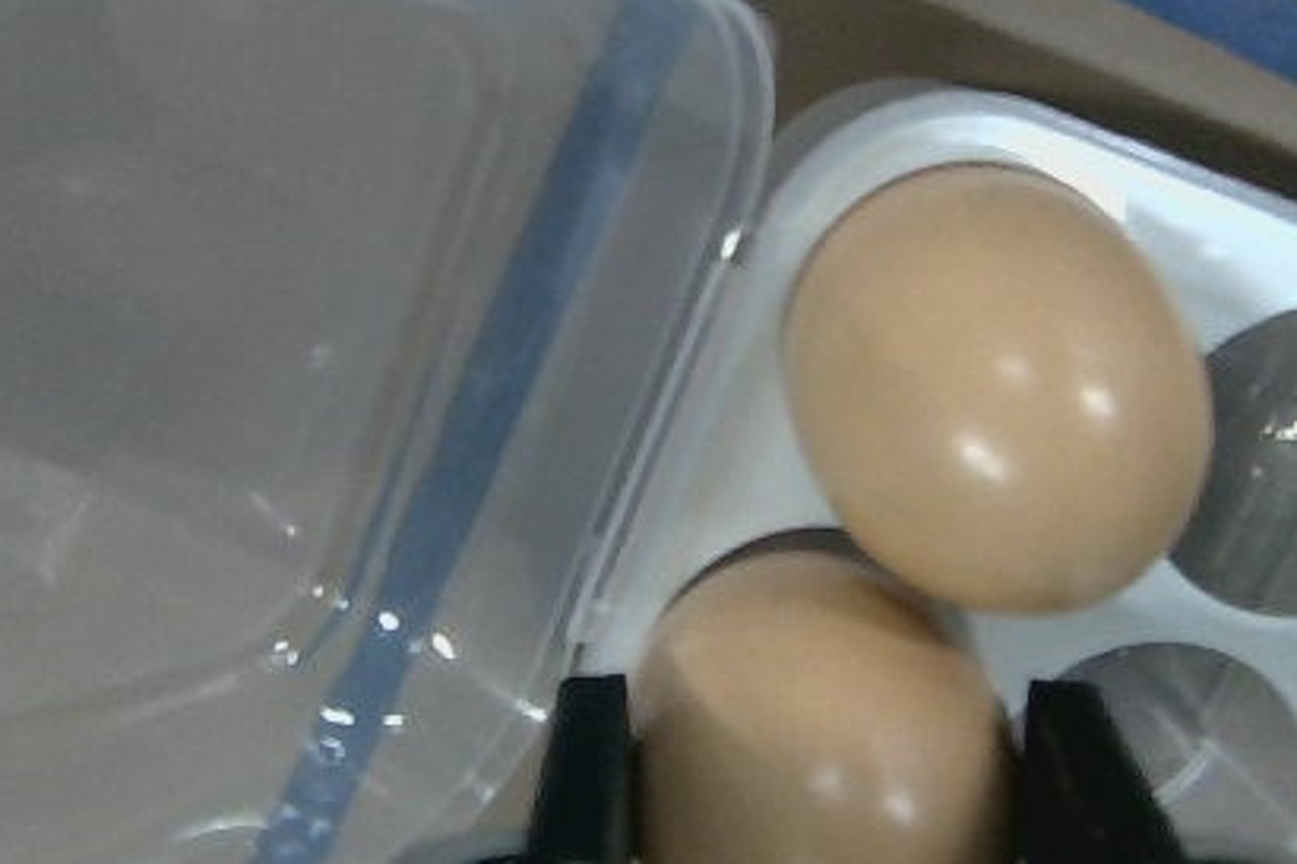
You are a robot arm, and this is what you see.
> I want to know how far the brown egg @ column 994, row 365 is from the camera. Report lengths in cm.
13.7 centimeters
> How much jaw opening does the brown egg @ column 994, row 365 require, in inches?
1.5 inches
